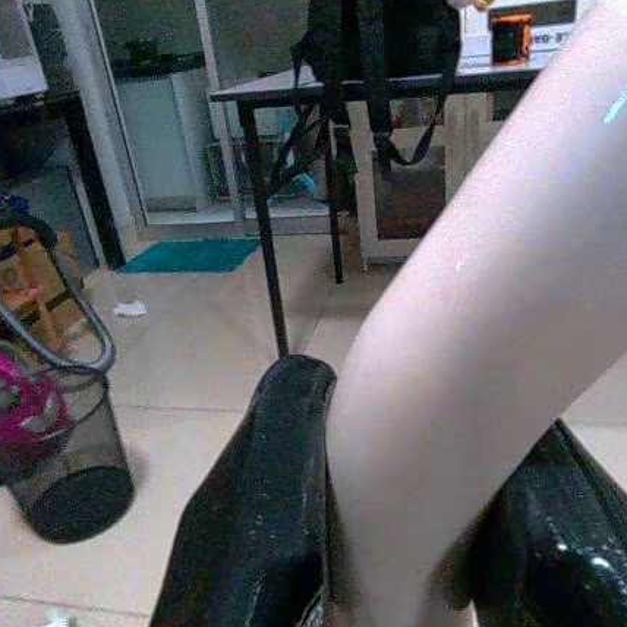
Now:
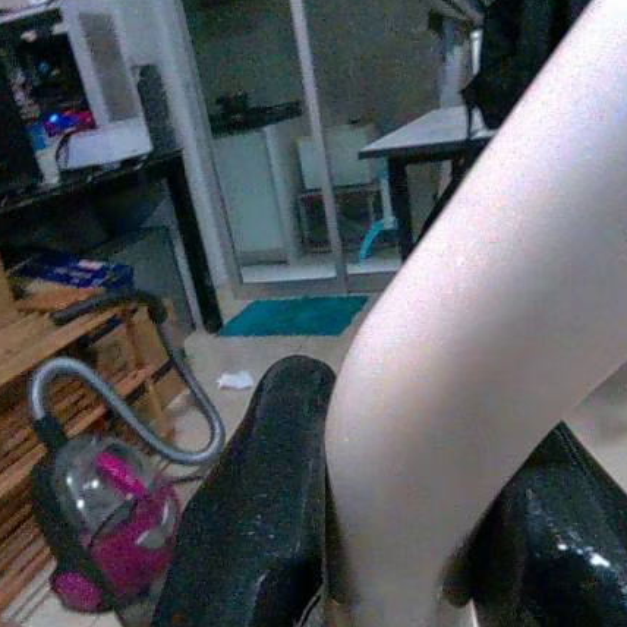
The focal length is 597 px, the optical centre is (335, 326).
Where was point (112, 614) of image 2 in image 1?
[0, 488]
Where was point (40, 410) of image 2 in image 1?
out of view
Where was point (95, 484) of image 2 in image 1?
out of view
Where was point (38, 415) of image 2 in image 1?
out of view
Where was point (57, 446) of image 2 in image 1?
out of view
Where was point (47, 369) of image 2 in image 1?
out of view
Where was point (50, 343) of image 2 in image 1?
out of view
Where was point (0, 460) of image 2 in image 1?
out of view
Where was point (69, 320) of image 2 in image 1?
out of view
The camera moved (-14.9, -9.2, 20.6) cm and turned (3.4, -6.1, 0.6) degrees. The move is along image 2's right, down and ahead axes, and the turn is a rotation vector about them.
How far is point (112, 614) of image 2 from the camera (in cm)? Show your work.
Match in image 1: (0, 488)
Lens distortion: small
With the camera's turn undone = (0, 488) rotated by (-3.4, 6.1, -0.6) degrees = (76, 520)
Parallax in y = 520 - 614 = -94 px
Pixels from centre = 520 - 326 = 194 px
Depth = (focal length × move down - pixels from centre × move ahead) / parallax = (597 × (-9.2) - 194 × 20.6) / (-94) = (-5492.4 - 3996.4) / (-94) = -9488.8 / (-94) = 100.9 cm
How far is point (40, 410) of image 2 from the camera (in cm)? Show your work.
Match in image 1: out of view, so can't triangulate
Estimated depth ≈ 100.5 cm
